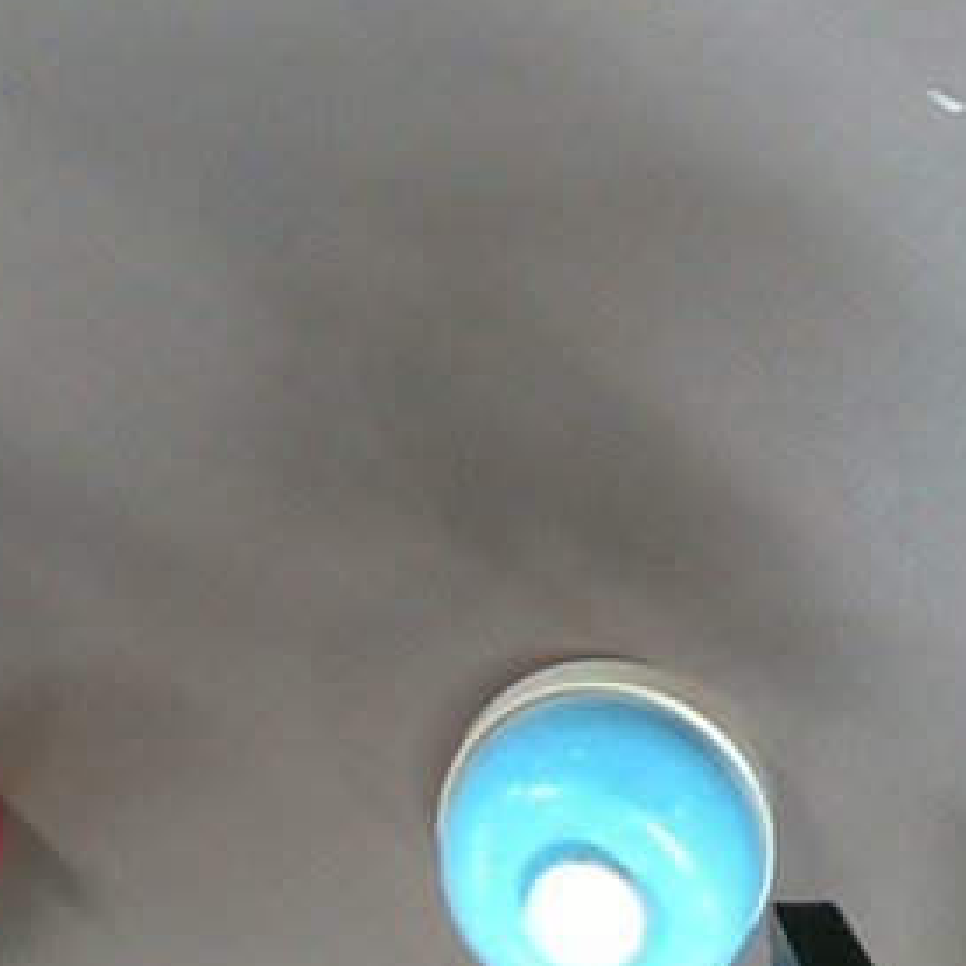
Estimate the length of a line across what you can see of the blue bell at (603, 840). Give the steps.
Real span ≈ 6.0 cm
Edges: (481, 964), (718, 726)
Span in the image = √((718 - 481)² + (964 - 726)²) = 336 px
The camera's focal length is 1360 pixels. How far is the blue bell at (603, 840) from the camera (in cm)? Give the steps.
Depth = focal length · real span / span in the image = 1360 · 6.0 / 336 = 24.3 cm
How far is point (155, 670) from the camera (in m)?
0.278
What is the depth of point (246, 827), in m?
0.279
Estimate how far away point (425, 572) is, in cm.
26.3
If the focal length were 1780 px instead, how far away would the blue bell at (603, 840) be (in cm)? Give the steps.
Depth = focal length · real span / span in the image = 1780 · 6.0 / 336 = 31.8 cm
